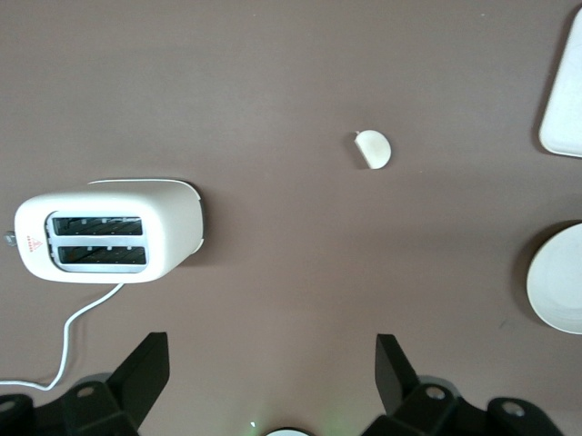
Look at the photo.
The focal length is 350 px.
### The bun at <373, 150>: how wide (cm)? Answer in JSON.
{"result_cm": 4.7}

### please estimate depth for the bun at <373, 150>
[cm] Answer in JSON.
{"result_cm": 54.5}

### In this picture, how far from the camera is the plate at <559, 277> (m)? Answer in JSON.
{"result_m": 0.598}

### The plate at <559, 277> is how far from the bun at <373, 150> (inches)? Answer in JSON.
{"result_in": 15.6}

